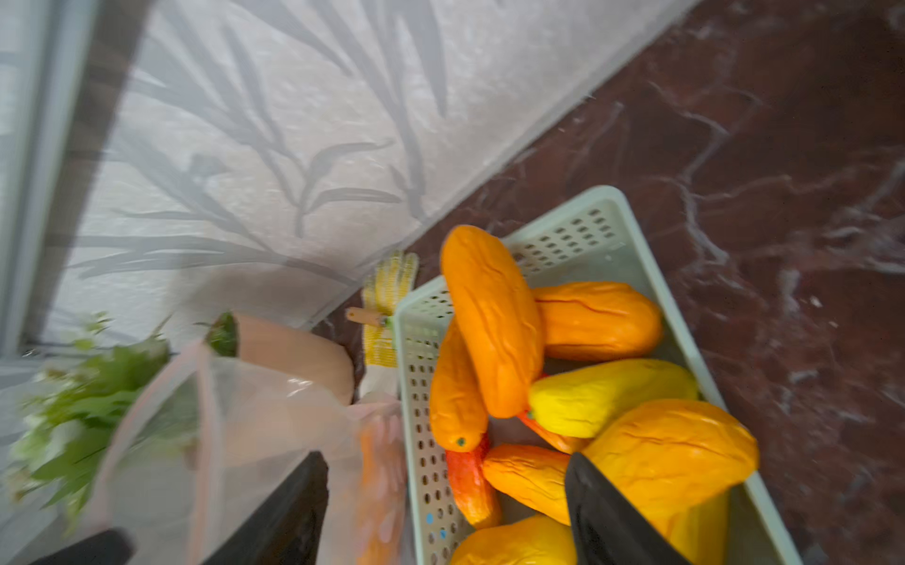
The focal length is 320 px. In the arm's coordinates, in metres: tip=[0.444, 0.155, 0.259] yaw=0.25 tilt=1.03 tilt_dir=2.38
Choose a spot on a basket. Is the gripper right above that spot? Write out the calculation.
Basket: pixel (582, 242)
Going straight down, the gripper lands at: (603, 435)
Gap right in the picture: about -0.010 m
Gap up in the picture: about 0.154 m
Picture right, in the arm's axes = (cos(yaw), sin(yaw)) = (cos(0.25), sin(0.25)) = (0.969, 0.247)
Picture up, in the arm's axes = (-sin(yaw), cos(yaw)) = (-0.247, 0.969)
Move = gap right * picture right + gap up * picture up = -0.010 * (0.969, 0.247) + 0.154 * (-0.247, 0.969) = (-0.048, 0.147) m
New position = tip + move = (0.444, 0.155) + (-0.048, 0.147) = (0.396, 0.302) m
Distance to move = sqrt((-0.048)^2 + 0.147^2) = 0.155 m
Lined up (within 0.02 m)? 0.155 >= 0.02, so no
